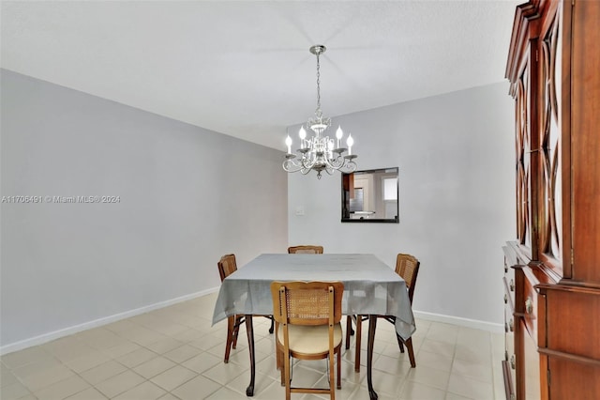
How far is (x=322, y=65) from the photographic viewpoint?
103 inches

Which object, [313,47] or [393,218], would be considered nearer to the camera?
[313,47]

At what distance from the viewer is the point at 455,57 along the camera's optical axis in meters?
2.50

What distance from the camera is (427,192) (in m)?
3.39

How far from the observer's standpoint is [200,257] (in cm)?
446

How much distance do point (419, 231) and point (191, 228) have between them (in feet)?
10.8

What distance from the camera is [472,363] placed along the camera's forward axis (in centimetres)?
236

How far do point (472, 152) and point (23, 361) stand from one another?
484 centimetres

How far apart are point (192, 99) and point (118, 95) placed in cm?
83

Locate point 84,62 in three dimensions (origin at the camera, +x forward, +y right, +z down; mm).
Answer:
(2529, -1950, -1245)

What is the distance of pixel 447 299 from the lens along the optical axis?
10.7 ft

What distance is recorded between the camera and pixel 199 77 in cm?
283

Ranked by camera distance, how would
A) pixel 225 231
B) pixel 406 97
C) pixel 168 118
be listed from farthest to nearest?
pixel 225 231, pixel 168 118, pixel 406 97

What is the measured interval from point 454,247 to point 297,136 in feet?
8.98

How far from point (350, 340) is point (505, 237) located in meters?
1.97

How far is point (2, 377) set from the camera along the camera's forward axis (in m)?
2.22

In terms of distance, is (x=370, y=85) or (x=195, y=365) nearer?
(x=195, y=365)

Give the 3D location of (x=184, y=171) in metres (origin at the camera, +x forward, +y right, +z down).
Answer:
(4.28, -1.77, -0.44)

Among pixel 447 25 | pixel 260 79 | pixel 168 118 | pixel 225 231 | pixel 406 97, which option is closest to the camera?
pixel 447 25

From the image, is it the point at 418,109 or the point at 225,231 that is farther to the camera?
the point at 225,231

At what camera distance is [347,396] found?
1954 mm

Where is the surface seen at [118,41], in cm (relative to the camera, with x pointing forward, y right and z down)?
(222, -144, -125)

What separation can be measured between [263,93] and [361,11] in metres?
1.61
